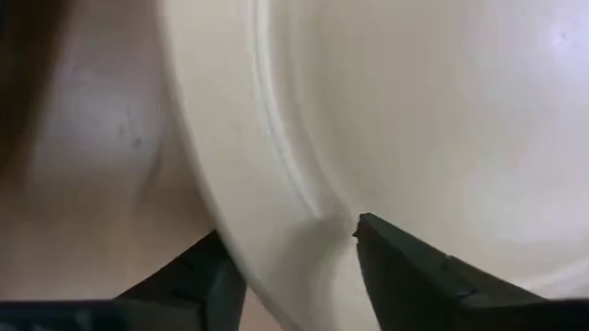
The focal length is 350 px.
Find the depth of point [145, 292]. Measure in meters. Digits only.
0.060
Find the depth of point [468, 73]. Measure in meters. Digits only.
0.126
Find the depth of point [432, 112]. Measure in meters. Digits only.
0.125
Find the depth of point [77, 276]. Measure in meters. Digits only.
0.115
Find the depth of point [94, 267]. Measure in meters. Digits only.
0.117
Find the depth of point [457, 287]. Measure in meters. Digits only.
0.062
